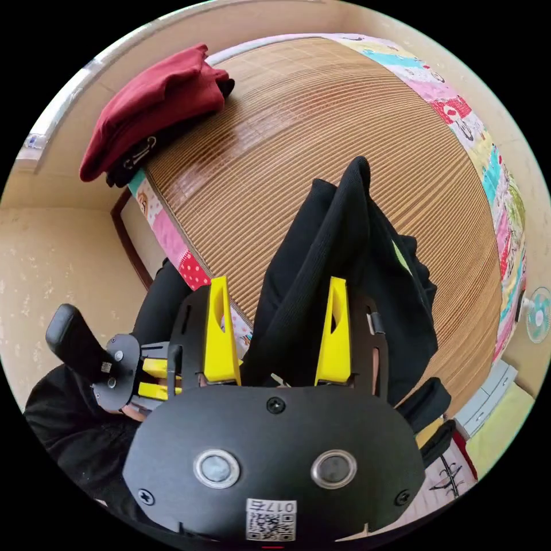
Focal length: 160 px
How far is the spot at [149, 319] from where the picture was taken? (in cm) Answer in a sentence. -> The spot at [149, 319] has a depth from the camera of 31.3 centimetres.
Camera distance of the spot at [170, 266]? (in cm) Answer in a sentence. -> From the viewpoint of this photo, the spot at [170, 266] is 35.0 centimetres away.
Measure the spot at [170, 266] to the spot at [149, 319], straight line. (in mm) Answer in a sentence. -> The real-world distance between the spot at [170, 266] and the spot at [149, 319] is approximately 143 millimetres.
